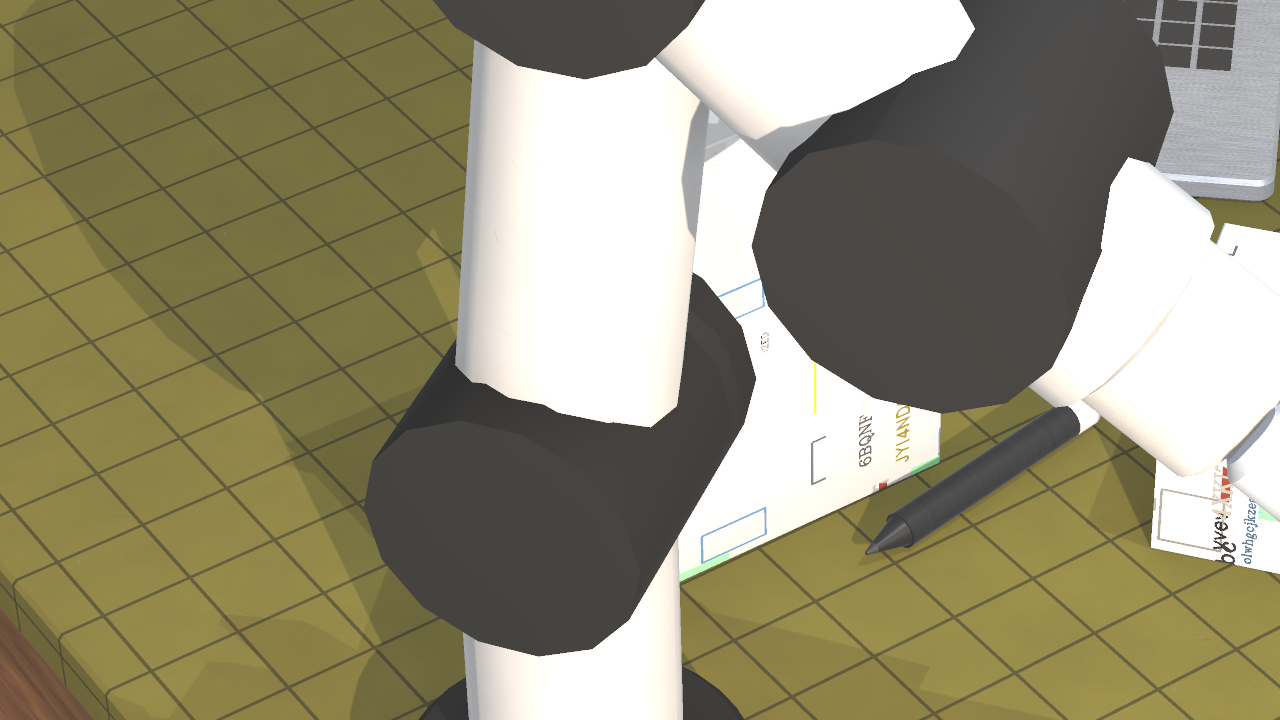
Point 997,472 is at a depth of 5.9 ft.
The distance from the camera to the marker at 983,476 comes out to 5.9 ft.
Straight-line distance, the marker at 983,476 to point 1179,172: 0.8 ft.
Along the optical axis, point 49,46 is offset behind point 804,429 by 1.0 ft.
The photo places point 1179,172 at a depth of 6.4 ft.
